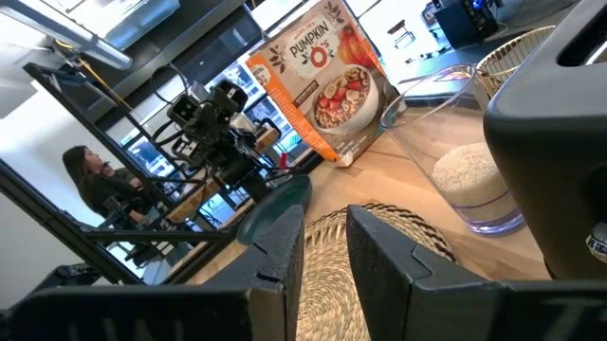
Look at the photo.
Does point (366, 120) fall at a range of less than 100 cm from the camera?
Yes.
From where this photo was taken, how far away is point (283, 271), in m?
Estimated at 0.062 m.
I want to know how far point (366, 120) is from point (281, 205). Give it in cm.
They're about 24.7 cm apart.
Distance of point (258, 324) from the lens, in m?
Estimated at 0.036 m.
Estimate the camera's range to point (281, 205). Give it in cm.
Depth: 65.7 cm.
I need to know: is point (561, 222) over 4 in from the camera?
Yes.
